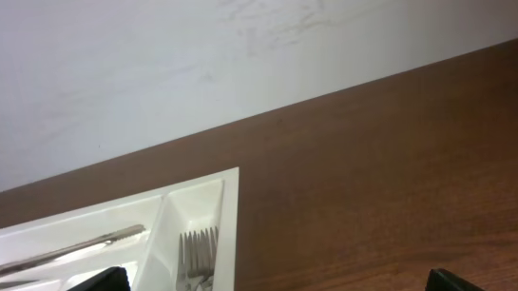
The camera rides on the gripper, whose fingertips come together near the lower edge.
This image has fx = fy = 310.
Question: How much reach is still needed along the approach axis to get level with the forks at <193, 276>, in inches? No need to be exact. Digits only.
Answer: 7

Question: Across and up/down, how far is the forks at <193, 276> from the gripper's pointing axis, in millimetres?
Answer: 84 to the left, 159 down

